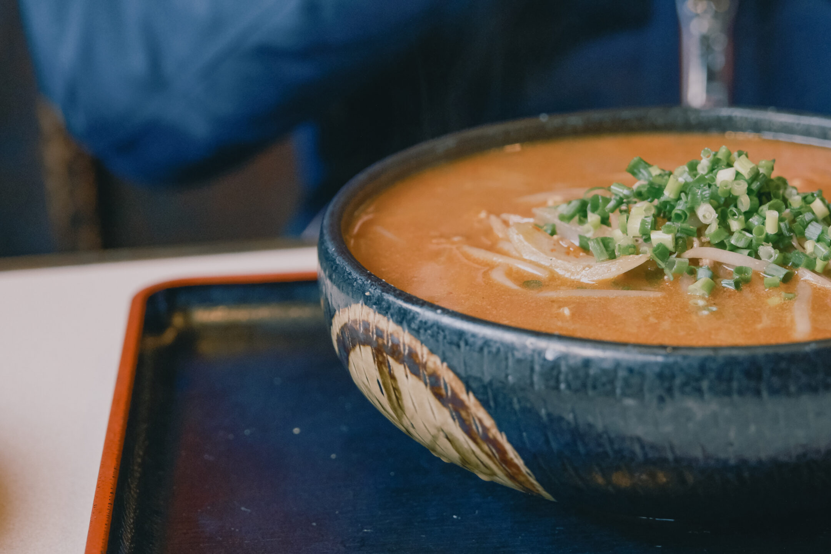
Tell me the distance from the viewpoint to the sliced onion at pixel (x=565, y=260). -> about 30 cm
